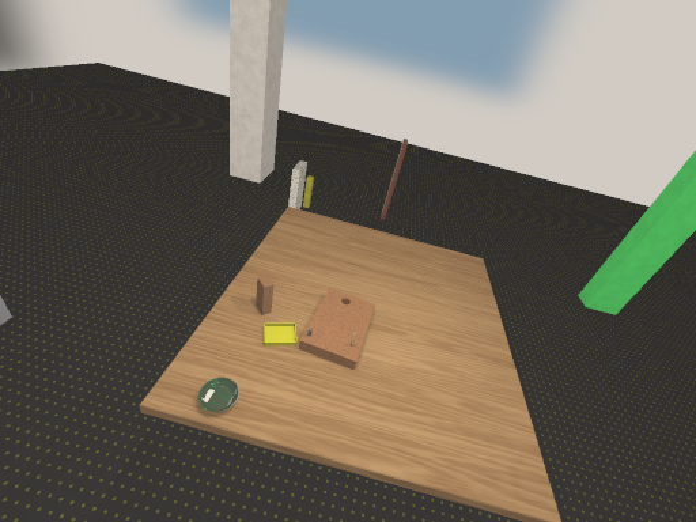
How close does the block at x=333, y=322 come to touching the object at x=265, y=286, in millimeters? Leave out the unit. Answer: 114
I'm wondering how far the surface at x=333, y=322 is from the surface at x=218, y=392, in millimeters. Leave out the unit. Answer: 313
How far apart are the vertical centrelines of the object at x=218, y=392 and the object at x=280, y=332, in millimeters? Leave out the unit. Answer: 206
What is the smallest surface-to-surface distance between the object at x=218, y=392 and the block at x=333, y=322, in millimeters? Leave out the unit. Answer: 170
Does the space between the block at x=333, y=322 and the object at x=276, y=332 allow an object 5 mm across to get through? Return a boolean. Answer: True
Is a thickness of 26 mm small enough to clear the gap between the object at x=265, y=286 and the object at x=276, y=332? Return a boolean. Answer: True
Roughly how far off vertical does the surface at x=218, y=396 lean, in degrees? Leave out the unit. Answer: 90
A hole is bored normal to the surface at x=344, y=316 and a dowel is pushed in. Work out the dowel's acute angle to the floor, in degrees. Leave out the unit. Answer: 90
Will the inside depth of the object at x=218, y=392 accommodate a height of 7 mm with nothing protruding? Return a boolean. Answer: True
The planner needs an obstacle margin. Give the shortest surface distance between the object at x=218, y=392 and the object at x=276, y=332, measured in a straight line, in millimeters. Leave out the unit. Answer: 121
